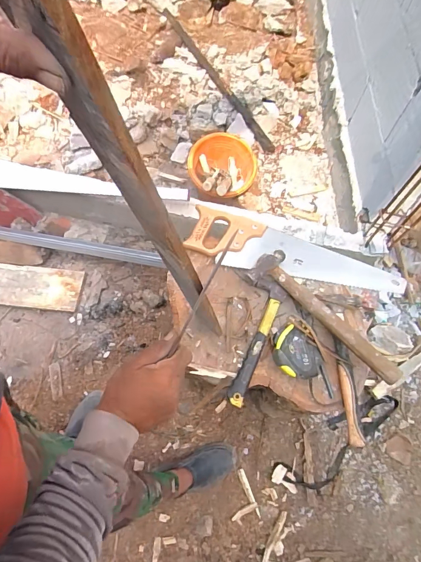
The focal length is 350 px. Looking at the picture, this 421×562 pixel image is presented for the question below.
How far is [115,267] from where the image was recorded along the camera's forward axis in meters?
1.355

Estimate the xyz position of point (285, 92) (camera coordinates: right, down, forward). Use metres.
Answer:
(0.347, -0.872, 1.609)

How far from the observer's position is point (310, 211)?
139.9 centimetres

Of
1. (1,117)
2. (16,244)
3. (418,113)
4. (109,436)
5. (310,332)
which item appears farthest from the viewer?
(1,117)

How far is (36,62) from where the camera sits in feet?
0.655

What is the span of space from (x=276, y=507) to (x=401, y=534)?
37.5 centimetres

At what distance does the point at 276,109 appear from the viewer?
1614 millimetres

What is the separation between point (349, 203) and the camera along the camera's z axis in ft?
4.238

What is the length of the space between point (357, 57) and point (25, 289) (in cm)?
159.7

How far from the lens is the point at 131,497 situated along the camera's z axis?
74.3cm

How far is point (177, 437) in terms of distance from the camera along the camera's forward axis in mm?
1152

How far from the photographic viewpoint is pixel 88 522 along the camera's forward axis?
0.356 m

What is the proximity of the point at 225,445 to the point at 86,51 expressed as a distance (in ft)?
3.819

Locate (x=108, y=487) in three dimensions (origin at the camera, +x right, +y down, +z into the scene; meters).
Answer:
(-0.113, 0.228, 0.384)

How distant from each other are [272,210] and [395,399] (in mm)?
817

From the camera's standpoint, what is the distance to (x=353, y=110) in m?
1.319

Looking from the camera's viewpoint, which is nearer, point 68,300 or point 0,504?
point 0,504

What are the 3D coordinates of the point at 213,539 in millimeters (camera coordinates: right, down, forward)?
(9, 806, 1085)

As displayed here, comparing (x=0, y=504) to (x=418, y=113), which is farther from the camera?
(x=418, y=113)

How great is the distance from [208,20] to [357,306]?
6.930 ft

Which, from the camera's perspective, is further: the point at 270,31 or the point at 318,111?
the point at 270,31

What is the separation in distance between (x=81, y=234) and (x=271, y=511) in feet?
3.811

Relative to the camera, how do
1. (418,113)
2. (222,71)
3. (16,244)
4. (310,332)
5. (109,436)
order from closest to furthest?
(109,436)
(310,332)
(418,113)
(16,244)
(222,71)
